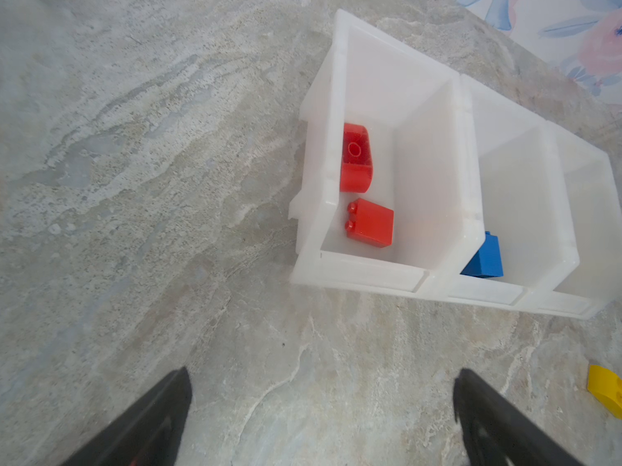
Suppose the blue lego near 485,267 is pushed on its right side, camera view. Does it slide toward the red lego near 370,224?
Answer:
Yes.
So that the arms' paths don't cross, which object should the left-hand arm in the image handle, the blue lego near 485,267 or the red lego near 370,224?
Answer:
The red lego.
